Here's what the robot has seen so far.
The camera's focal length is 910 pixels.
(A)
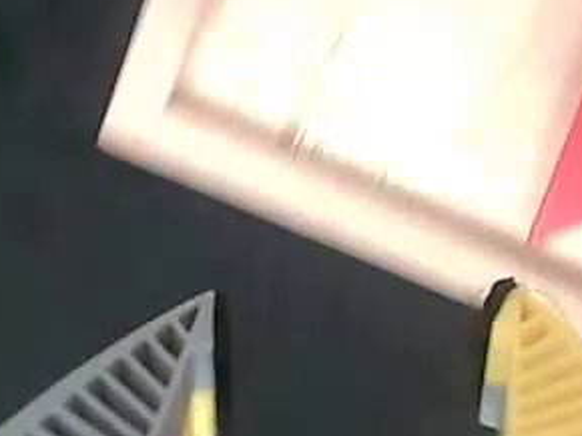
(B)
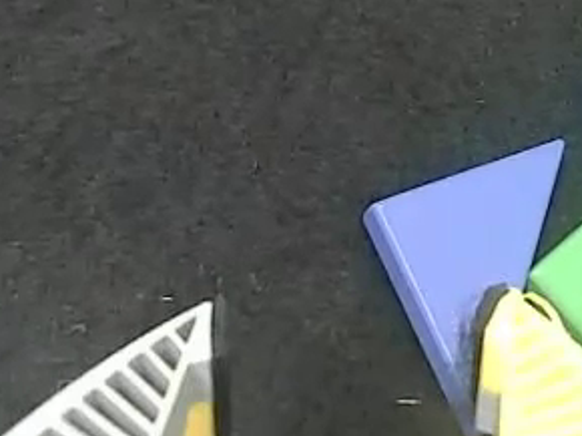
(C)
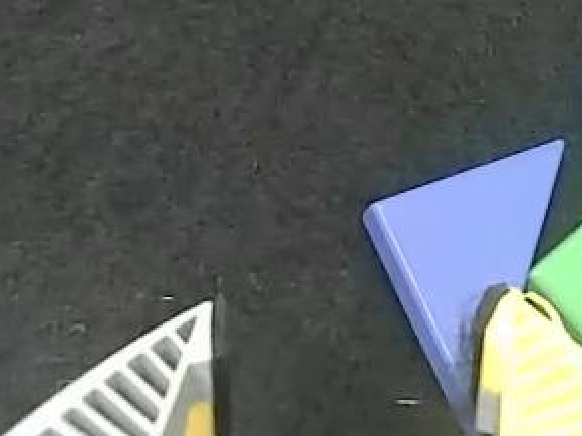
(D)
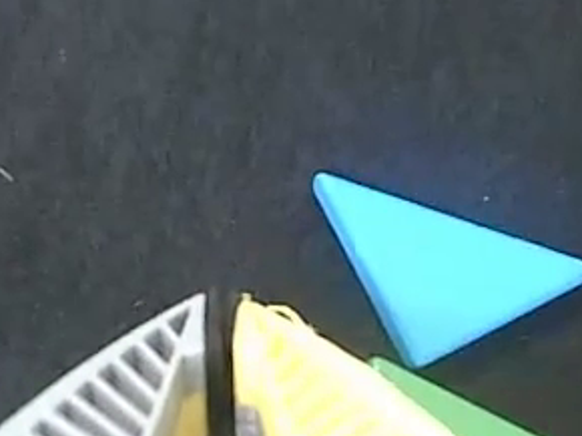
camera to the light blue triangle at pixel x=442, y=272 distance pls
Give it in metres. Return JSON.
{"estimate_m": 0.142}
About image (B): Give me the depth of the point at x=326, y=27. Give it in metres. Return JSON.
{"estimate_m": 0.203}
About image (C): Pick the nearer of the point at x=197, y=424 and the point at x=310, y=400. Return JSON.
{"estimate": "point at x=197, y=424"}
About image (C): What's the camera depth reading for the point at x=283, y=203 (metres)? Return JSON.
{"estimate_m": 0.186}
